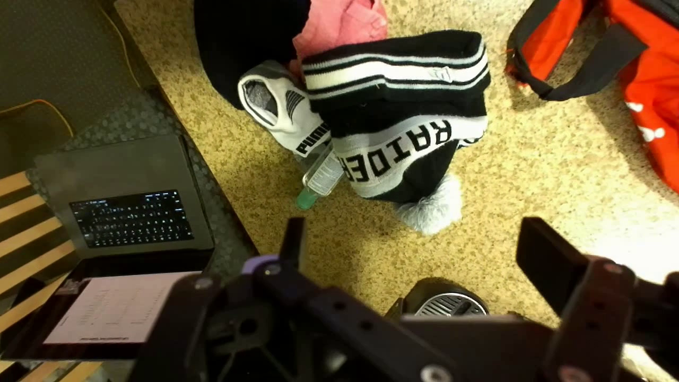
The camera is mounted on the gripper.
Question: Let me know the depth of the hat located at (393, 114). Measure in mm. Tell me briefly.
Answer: 392 mm from the camera.

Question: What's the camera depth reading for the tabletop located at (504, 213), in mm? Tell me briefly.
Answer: It's roughly 493 mm from the lens.

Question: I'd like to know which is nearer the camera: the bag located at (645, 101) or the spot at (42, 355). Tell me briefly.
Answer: The bag located at (645, 101), it seems.

